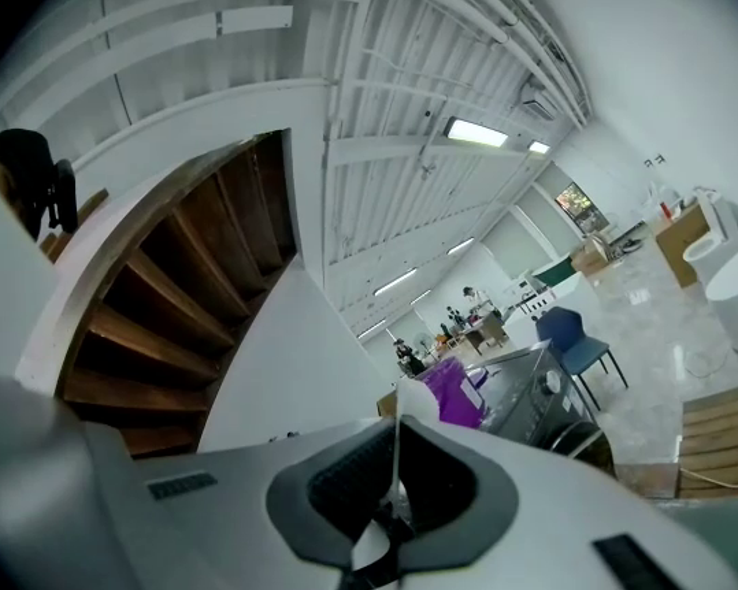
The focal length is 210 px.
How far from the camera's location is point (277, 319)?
179.1 cm

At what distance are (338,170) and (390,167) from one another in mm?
621

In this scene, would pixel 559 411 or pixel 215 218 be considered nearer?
pixel 559 411

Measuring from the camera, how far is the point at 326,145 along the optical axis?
3.907 feet

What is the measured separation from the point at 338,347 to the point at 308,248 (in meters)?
0.958

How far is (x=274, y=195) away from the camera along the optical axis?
57.37 inches

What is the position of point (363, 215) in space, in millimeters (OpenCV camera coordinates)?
(-77, -956, 2447)

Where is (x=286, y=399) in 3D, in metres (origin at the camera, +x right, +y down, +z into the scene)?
(-0.666, 0.801, 1.481)

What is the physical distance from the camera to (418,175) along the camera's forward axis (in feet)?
6.822

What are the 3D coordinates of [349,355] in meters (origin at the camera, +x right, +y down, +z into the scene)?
(-0.179, 0.541, 1.823)

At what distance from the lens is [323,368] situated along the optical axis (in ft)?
5.530

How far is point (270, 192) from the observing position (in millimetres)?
1420

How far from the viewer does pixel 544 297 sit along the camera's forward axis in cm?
230.4

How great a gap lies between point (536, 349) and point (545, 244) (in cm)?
516.0

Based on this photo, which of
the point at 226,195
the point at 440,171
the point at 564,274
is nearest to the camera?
the point at 226,195

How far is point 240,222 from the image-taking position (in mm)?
1293

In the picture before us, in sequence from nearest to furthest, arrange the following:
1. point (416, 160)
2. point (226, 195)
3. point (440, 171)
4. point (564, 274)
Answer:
point (226, 195)
point (416, 160)
point (440, 171)
point (564, 274)

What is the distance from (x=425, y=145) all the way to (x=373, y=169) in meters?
0.538

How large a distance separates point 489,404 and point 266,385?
1605mm

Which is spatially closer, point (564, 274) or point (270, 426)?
point (270, 426)

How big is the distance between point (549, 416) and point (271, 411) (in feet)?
5.637

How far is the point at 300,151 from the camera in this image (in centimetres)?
112.5

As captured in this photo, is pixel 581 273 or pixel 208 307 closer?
pixel 208 307
